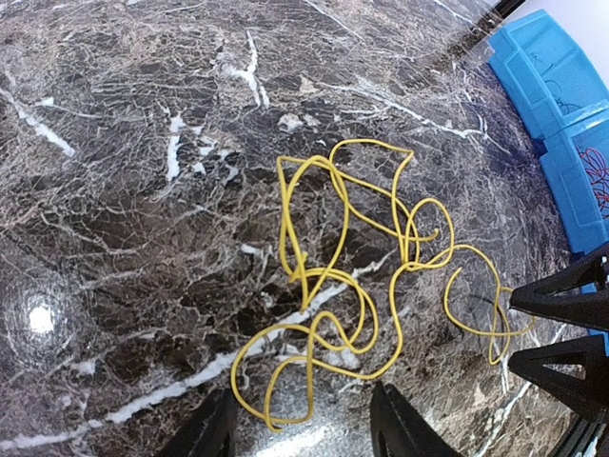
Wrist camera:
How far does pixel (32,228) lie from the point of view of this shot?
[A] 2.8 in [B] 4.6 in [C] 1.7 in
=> B
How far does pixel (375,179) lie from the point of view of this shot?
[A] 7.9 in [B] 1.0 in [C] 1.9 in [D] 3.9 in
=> A
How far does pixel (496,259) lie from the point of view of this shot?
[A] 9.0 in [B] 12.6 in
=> A
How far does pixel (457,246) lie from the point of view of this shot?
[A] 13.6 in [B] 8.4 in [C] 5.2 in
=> B
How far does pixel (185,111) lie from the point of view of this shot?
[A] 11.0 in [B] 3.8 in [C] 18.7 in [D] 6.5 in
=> D
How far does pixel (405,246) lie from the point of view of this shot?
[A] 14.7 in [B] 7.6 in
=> B
